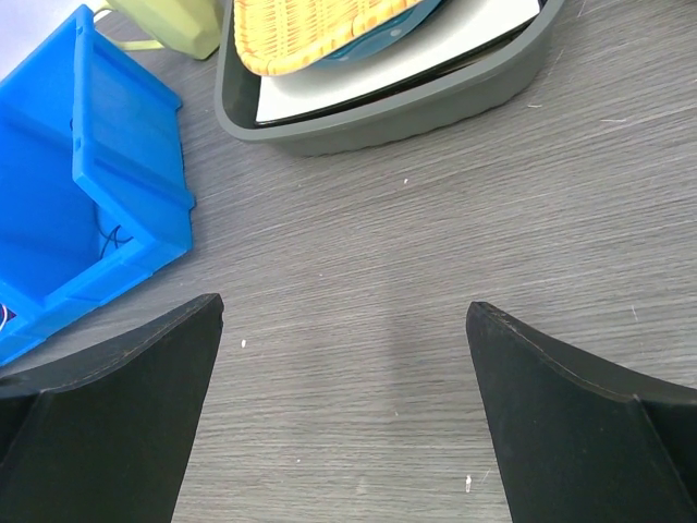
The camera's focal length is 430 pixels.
<question>I want to know how far the spot at pixel (308,73) is from the spot at pixel (131,305). Use centimetres.</question>
<answer>about 26.8 cm</answer>
<question>I want to know how far the spot at pixel (665,275) is from the spot at pixel (630,444). Use centimetres.</question>
<answer>about 19.4 cm</answer>
<question>I want to know how far the spot at pixel (676,56) is from the spot at pixel (344,65). Use centimetres.</question>
<answer>about 20.6 cm</answer>
<question>Can you tell how far the spot at pixel (413,335) is from the camera, in centimetres?</question>
<answer>about 26.9 cm</answer>
<question>Order the spot at pixel (131,305) and the spot at pixel (344,65) by distance to the camera: which is closest?</question>
<answer>the spot at pixel (344,65)</answer>
<question>I'd like to know which is nearer the camera: the spot at pixel (665,275) or the spot at pixel (308,73).</question>
<answer>the spot at pixel (665,275)</answer>
<question>Compared with the spot at pixel (676,56), is the spot at pixel (630,444) closer to the camera?</question>
<answer>yes</answer>
